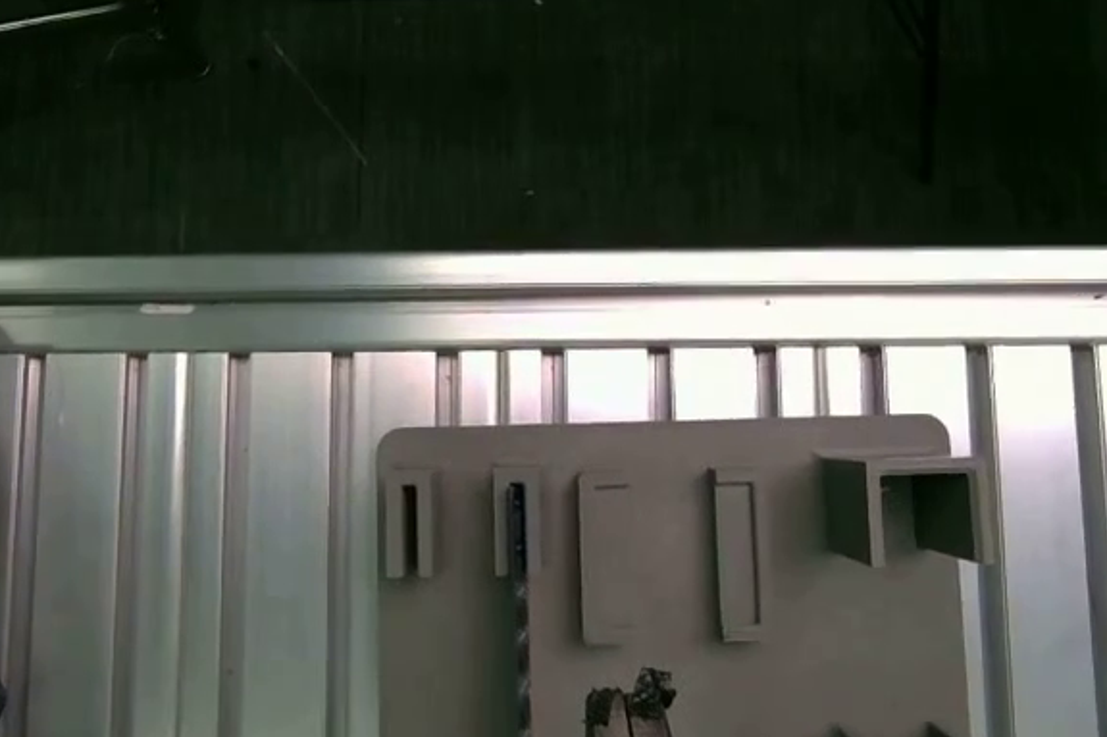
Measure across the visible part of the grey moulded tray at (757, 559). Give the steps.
Physical size ≈ 20.7 cm
Opposite edges: (379, 619), (959, 614)
Apparent size = √((959 − 379)² + (619 − 614)²) = 580 px
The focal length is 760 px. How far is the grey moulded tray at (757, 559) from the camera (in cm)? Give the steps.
Distance = focal length × physical size / apparent size = 760 × 20.7 / 580 = 27.1 cm
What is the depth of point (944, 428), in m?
0.28
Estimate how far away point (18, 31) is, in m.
1.13
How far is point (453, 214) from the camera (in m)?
1.10
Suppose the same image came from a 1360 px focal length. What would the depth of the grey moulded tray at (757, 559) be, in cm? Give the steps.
Distance = focal length × physical size / apparent size = 1360 × 20.7 / 580 = 48.5 cm
